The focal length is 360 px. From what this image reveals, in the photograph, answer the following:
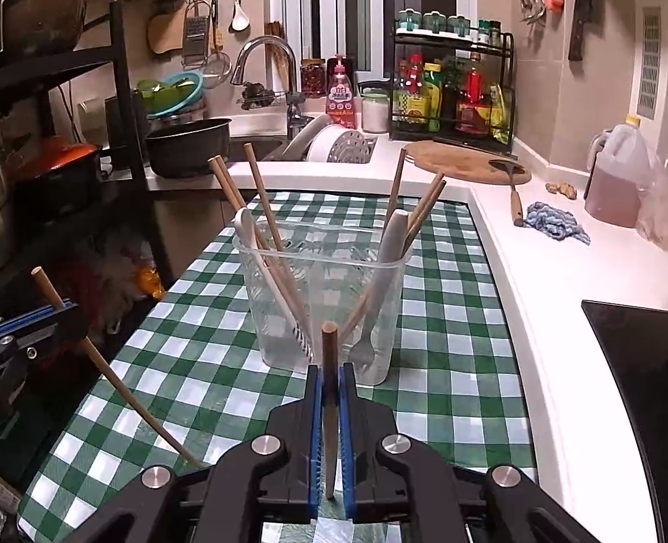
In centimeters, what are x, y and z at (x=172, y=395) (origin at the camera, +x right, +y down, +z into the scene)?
(-17.4, 13.2, 33.7)

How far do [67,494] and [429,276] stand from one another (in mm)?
546

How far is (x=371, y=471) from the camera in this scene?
0.235 ft

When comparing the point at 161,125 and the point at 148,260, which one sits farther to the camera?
the point at 161,125

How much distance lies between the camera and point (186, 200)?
0.860 metres

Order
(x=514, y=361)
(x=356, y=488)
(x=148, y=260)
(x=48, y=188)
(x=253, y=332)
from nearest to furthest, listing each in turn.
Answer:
(x=356, y=488) < (x=514, y=361) < (x=253, y=332) < (x=48, y=188) < (x=148, y=260)

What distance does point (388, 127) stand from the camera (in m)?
1.094

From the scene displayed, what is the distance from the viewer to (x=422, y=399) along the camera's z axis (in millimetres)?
338

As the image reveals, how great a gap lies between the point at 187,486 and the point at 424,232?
62.1 cm

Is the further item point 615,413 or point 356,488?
point 615,413

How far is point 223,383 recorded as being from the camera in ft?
1.163

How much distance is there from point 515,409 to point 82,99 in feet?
4.525

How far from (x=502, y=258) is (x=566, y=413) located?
0.852ft

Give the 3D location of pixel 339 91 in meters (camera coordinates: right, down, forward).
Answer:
(0.019, -0.615, 1.103)

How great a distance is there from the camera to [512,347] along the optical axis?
39.1cm

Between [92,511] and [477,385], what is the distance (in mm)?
413

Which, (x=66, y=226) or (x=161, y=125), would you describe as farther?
(x=161, y=125)

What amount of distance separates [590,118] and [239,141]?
1.096m

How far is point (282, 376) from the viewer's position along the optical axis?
1.202ft

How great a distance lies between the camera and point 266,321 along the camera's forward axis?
0.343m

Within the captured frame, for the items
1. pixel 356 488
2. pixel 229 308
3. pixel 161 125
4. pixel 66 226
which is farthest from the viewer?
pixel 161 125

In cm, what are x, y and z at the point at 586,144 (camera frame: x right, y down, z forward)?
(62.4, -32.3, 67.5)

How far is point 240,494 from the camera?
6.0 cm
